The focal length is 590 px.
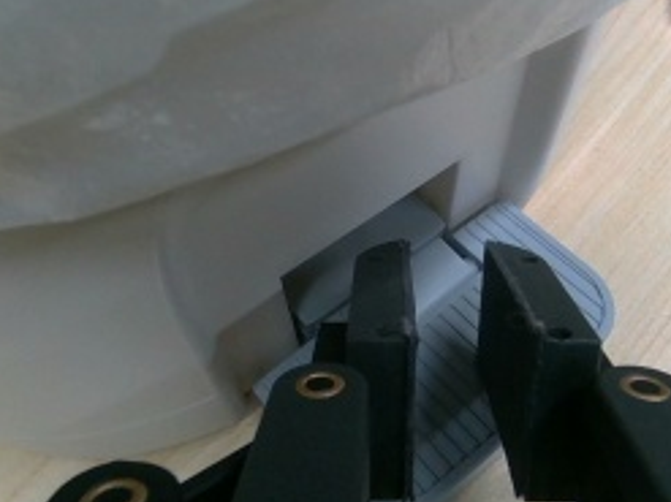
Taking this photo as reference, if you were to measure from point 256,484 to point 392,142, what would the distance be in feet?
0.151

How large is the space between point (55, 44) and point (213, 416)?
7.3cm

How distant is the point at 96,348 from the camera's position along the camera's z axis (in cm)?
8.0

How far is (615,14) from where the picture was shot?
193 millimetres

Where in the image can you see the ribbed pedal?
[574,278]

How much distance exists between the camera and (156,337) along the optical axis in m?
0.078

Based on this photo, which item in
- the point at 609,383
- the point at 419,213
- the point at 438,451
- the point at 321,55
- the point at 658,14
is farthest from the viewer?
the point at 658,14

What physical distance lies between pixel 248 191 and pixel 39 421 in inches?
2.38

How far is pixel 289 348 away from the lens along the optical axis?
0.102 metres

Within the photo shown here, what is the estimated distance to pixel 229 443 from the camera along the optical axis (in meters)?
0.101

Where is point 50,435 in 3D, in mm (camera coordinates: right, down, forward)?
(-43, 28, 93)

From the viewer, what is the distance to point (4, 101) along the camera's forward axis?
3.6cm

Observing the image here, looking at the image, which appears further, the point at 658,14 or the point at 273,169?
the point at 658,14

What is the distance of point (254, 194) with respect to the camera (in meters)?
0.067

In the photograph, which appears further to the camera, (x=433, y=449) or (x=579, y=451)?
(x=433, y=449)

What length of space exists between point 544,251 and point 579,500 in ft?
0.172

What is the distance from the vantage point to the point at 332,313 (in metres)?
0.103

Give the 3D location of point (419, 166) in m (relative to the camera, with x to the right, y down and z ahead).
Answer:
(0.013, -0.013, 0.089)
